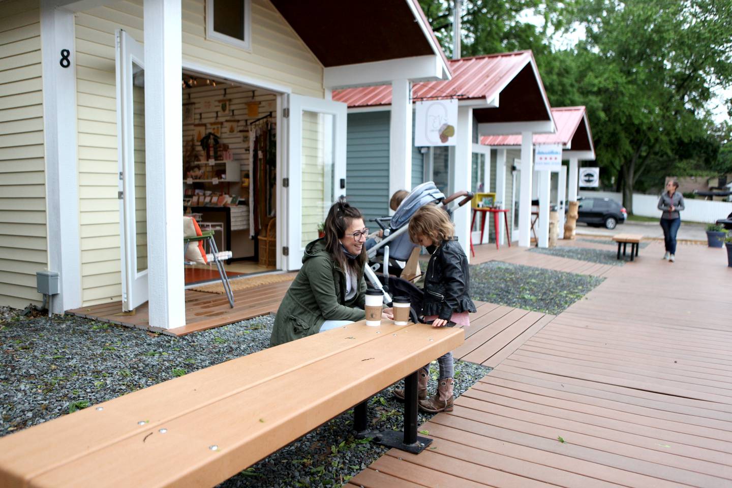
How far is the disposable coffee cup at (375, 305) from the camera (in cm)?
298.2
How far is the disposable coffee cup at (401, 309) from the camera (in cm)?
304.5
